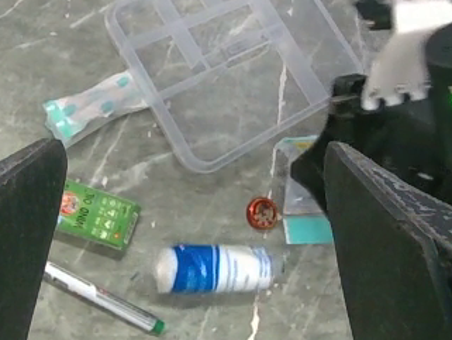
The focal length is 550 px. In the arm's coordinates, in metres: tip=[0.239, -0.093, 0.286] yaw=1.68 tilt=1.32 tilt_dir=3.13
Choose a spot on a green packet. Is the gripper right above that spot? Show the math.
Green packet: at (99, 216)
Spot straight below the gripper: (67, 266)
Error right in the picture ≈ 0.017 m
Error up in the picture ≈ 0.033 m
Picture right, in the arm's axes = (cos(yaw), sin(yaw)) = (cos(1.68), sin(1.68)) = (-0.109, 0.994)
Picture up, in the arm's axes = (-sin(yaw), cos(yaw)) = (-0.994, -0.109)
Move = error right × picture right + error up × picture up = 0.017 × (-0.109, 0.994) + 0.033 × (-0.994, -0.109) = (-0.035, 0.013) m
Target = tip + move = (0.239, -0.093) + (-0.035, 0.013) = (0.204, -0.080) m
Distance to move = √((-0.035)² + 0.013²) = 0.037 m
Lined up (within 0.02 m)? 0.037 ≥ 0.02, so no
